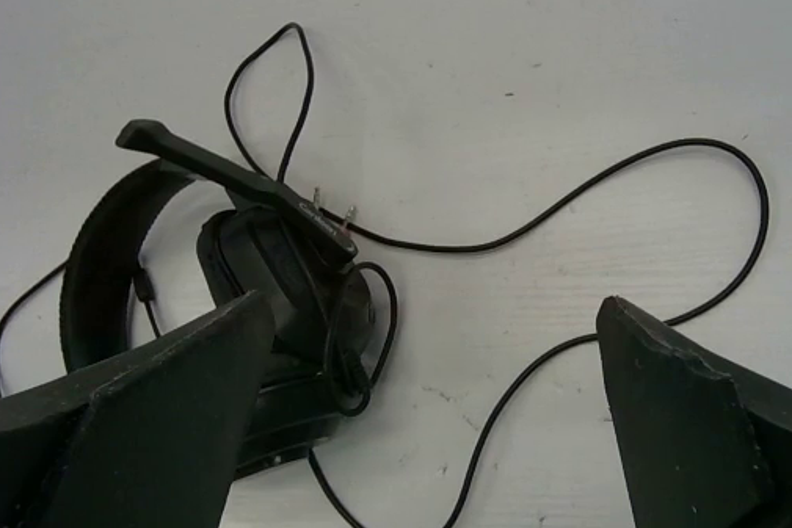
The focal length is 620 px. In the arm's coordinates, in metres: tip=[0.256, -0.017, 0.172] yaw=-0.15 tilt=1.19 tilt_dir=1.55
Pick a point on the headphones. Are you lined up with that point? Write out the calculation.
Headphones: pixel (273, 245)
Where the gripper would land if lowered vertically: (541, 364)
Offset right in the picture ≈ -0.105 m
Offset up in the picture ≈ 0.047 m
Picture right, in the arm's axes = (cos(yaw), sin(yaw)) = (cos(-0.15), sin(-0.15)) = (0.989, -0.149)
Picture up, in the arm's axes = (-sin(yaw), cos(yaw)) = (0.149, 0.989)
Move = offset right * picture right + offset up * picture up = -0.105 * (0.989, -0.149) + 0.047 * (0.149, 0.989) = (-0.097, 0.062) m
New position = tip + move = (0.256, -0.017) + (-0.097, 0.062) = (0.159, 0.045) m
Distance to move = sqrt((-0.097)^2 + 0.062^2) = 0.115 m
Lined up (within 0.02 m)? 0.115 >= 0.02, so no
